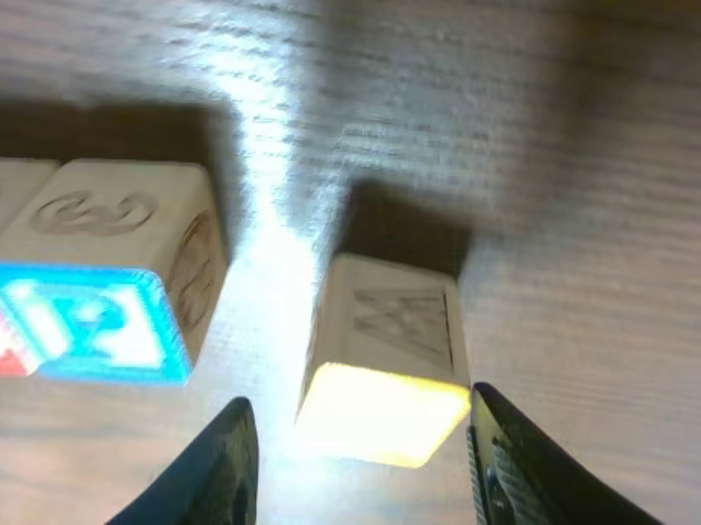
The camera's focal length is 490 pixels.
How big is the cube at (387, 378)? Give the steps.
Actual span ≈ 4.2 cm
Edge pixels: (373, 460), (408, 268)
Span in the image = sqrt((408 - 373)^2 + (460 - 268)^2) = 195 px
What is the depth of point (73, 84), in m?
0.088
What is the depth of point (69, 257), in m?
0.077
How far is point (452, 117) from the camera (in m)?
0.087
